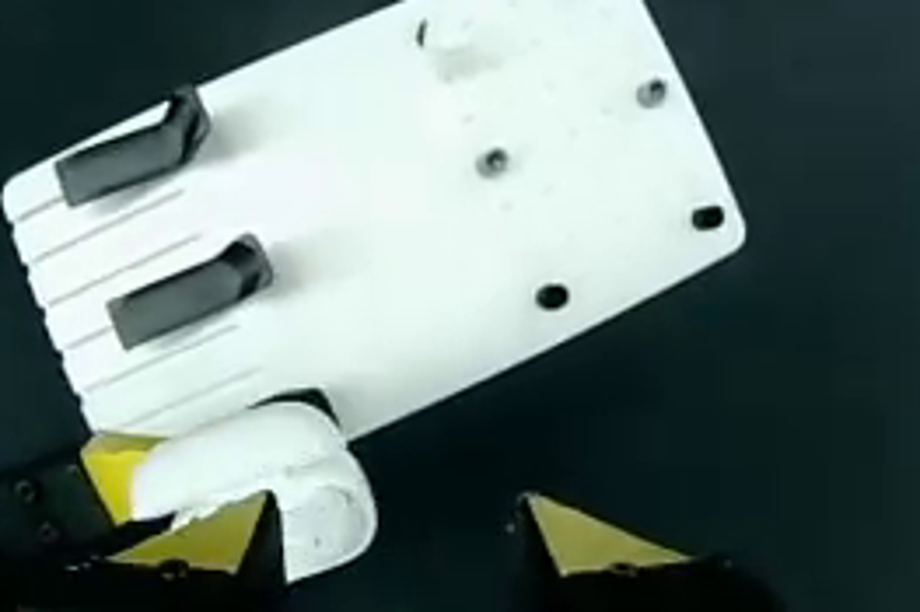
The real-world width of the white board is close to 160 mm.
